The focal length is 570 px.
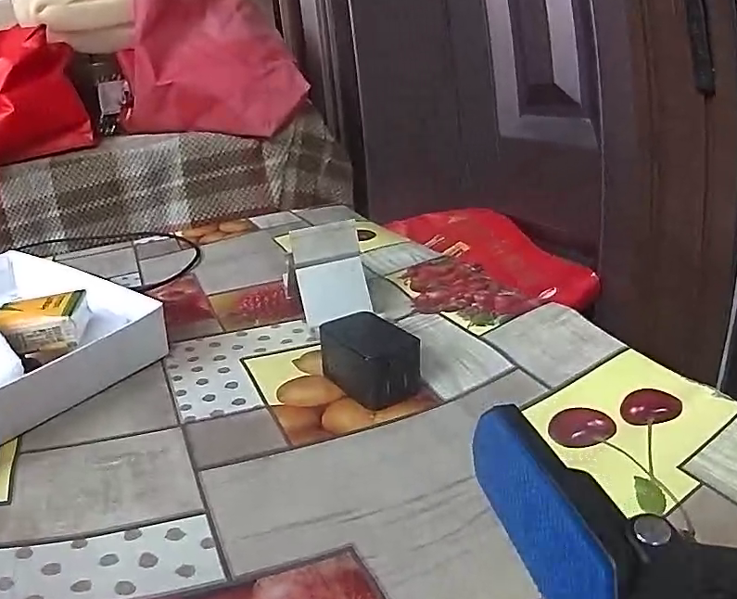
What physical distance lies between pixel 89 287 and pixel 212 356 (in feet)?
0.42

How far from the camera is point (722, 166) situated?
0.38 meters

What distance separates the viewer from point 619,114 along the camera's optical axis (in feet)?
1.96

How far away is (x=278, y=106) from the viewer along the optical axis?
2.468 feet

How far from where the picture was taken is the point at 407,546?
9.20 inches

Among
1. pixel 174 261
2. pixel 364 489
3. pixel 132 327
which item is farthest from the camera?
pixel 174 261

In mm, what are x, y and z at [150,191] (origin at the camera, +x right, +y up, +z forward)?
(-308, 153, 763)

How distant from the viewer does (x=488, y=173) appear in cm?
87.0

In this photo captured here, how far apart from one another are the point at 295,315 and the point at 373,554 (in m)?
0.27

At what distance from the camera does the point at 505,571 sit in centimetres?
21.4

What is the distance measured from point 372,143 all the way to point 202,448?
0.65 meters

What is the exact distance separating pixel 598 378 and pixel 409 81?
65.4 centimetres

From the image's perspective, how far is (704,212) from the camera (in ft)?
1.32

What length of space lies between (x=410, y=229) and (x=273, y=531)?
0.67 metres

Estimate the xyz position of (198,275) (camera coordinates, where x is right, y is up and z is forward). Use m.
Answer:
(-0.171, 0.023, 0.562)

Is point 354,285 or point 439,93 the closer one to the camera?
point 354,285

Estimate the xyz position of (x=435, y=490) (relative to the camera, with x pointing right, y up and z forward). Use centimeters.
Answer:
(3.5, -9.2, 26.7)

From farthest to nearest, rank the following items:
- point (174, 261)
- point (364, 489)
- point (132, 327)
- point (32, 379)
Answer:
1. point (174, 261)
2. point (132, 327)
3. point (32, 379)
4. point (364, 489)

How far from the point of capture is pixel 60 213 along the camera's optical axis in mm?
724

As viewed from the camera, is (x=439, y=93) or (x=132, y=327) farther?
(x=439, y=93)

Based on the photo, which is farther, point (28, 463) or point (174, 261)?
point (174, 261)

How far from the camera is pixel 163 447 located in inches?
11.91

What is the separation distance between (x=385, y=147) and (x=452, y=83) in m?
0.17
